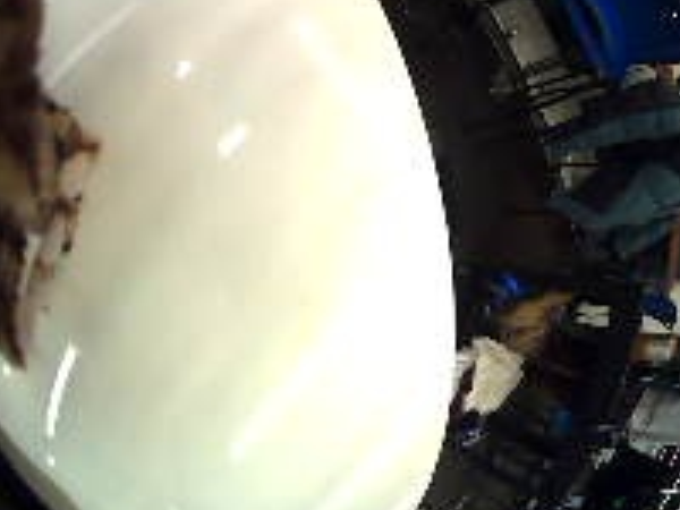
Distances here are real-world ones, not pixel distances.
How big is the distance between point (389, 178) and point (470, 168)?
1.219 metres

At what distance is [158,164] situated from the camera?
0.083 m

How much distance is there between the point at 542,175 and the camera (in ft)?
4.754

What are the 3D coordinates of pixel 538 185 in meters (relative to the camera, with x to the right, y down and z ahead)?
(1.421, -0.435, 1.426)

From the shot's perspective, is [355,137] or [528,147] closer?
[355,137]

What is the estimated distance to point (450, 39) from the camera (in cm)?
96.0

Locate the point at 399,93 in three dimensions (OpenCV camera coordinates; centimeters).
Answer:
(3.0, -8.6, 11.6)

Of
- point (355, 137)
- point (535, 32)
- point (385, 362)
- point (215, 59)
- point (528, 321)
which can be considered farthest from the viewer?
point (535, 32)

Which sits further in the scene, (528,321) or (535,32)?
(535,32)

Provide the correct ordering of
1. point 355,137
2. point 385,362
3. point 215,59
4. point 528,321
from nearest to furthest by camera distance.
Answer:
point 215,59
point 355,137
point 385,362
point 528,321

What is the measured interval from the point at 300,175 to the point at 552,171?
2.251 metres

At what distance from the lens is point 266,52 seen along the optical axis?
0.287 ft

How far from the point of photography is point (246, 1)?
0.077 metres

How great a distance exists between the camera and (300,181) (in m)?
0.105

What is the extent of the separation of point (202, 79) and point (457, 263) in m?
1.204

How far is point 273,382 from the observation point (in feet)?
0.378

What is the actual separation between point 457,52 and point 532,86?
0.537 meters

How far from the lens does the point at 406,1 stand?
2.704 feet

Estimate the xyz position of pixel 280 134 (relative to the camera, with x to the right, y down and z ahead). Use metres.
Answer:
(-0.027, -0.049, 0.098)

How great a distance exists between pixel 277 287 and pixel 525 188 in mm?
1787

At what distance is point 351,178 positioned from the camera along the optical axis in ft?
0.375

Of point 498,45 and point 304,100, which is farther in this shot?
point 498,45

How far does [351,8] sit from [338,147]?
8.3 centimetres
